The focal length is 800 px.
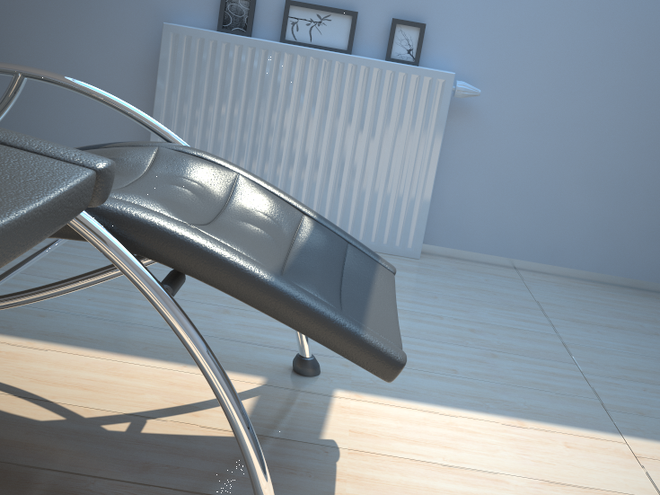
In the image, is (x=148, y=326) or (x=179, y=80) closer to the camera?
(x=148, y=326)

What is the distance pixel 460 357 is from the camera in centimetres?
239

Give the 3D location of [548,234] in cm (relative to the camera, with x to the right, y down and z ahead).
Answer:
(96, -6, 347)

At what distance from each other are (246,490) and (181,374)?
0.51 metres

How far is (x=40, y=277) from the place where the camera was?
2.49 metres

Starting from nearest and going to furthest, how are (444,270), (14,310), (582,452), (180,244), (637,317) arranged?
1. (180,244)
2. (582,452)
3. (14,310)
4. (637,317)
5. (444,270)

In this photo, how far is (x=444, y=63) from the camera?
331 cm

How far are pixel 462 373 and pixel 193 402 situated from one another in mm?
806

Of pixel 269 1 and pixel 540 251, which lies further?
pixel 540 251

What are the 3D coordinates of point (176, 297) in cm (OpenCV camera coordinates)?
(-48, 15, 250)

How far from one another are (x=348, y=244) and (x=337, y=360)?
0.46 metres

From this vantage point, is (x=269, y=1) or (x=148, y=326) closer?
(x=148, y=326)

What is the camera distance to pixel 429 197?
131 inches

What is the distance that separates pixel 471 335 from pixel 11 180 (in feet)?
6.56

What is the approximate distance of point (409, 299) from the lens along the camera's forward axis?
2851mm

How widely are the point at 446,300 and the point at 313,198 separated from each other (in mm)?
775

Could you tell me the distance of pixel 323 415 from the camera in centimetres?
190

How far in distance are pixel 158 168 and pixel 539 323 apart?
5.27 feet

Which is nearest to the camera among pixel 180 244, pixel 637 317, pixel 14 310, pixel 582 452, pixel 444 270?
pixel 180 244

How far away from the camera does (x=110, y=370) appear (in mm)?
1956

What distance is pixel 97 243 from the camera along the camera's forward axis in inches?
49.2

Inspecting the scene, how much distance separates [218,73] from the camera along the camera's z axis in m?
3.24

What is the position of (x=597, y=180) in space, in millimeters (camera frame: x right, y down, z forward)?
(1161, -292, 3403)
